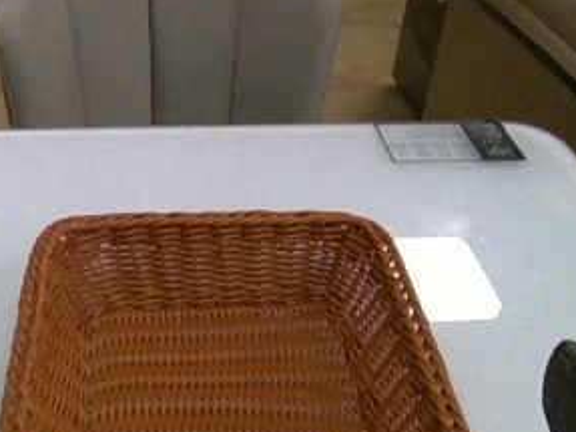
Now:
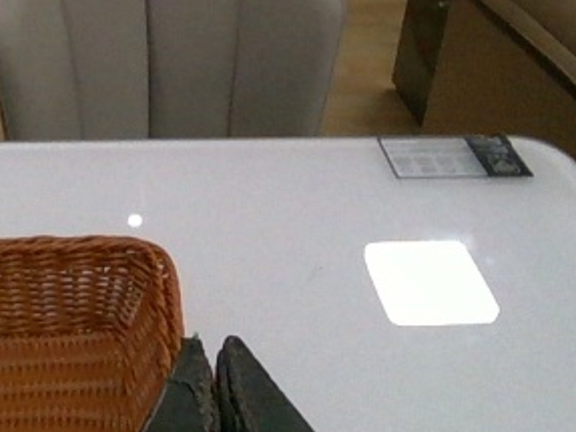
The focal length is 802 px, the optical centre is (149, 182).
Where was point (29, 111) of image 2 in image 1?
[34, 103]
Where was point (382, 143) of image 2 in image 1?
[379, 129]
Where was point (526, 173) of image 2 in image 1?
[520, 157]
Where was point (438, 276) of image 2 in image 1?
[439, 255]
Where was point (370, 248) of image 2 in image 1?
hidden
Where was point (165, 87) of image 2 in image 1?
[168, 79]
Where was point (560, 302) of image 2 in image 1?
[553, 280]
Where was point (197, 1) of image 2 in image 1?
out of view
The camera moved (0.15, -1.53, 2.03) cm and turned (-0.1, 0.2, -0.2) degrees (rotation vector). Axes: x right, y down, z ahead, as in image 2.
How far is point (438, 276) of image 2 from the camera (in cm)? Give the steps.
In image 1: (439, 255)
Lens distortion: small
Corrected for the turn = (439, 255) rotated by (0.1, -0.2, 0.2) degrees = (436, 255)
Shift in y = 255 - 276 = -21 px
Pixels from centre = 255 - 182 = 73 px
Depth = (focal length · move down - pixels from centre · move ahead) / shift = (802 · (-1.53) - 73 · 2.03) / (-21) = (-1227.06 - 148.19) / (-21) = -1375.25 / (-21) = 65.5 cm
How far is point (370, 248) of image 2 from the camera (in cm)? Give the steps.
In image 1: hidden, so can't triangulate
Depth by eye ≈ 68.4 cm
